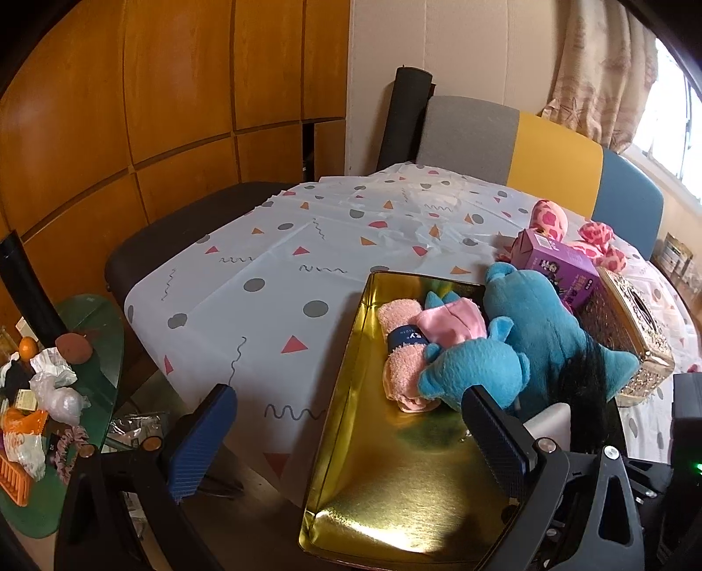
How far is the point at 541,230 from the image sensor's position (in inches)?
13.30

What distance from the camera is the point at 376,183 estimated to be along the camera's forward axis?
68.3 centimetres

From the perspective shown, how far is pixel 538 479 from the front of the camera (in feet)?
0.154

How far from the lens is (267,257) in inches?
16.47

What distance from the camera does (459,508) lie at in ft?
0.511

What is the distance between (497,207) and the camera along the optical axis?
60.7 centimetres

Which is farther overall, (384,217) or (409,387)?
(384,217)

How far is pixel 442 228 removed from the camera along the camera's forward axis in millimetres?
482

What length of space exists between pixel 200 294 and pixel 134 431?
0.429 metres

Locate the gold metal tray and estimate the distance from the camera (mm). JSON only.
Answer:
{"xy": [351, 439], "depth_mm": 207}

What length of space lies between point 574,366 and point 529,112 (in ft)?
4.128

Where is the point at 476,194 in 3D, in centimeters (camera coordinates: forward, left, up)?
(65.5, -36.3, 31.8)

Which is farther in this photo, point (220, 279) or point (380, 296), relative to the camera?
point (220, 279)

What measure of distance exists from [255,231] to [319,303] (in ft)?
0.833

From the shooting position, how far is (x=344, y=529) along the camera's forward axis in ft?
0.486

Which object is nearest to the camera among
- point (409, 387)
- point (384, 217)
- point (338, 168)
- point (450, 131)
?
point (409, 387)

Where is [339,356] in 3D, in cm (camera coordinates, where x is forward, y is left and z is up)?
(27.7, 0.9, -5.2)

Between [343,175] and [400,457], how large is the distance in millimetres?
1541
